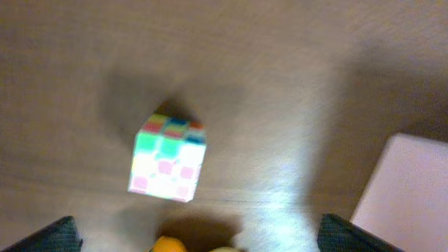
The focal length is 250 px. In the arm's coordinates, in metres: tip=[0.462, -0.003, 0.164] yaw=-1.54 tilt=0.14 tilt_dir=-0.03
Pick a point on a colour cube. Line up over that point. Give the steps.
Colour cube: at (171, 138)
Spot straight below the gripper: (200, 120)
Error right in the image: about -0.024 m
Error up in the image: about -0.002 m
Image right, in the arm's axes = (cos(yaw), sin(yaw)) = (cos(-1.54), sin(-1.54)) = (0.031, -1.000)
Image up, in the arm's axes = (-sin(yaw), cos(yaw)) = (1.000, 0.031)
Move = error right * image right + error up * image up = -0.024 * (0.031, -1.000) + (-0.002) * (1.000, 0.031) = (-0.003, 0.024) m
Goal = tip + move = (0.462, -0.003) + (-0.003, 0.024) = (0.459, 0.021) m
Distance to move = sqrt((-0.003)^2 + 0.024^2) = 0.024 m
Lined up already (within 0.02 m)? 0.024 >= 0.02, so no
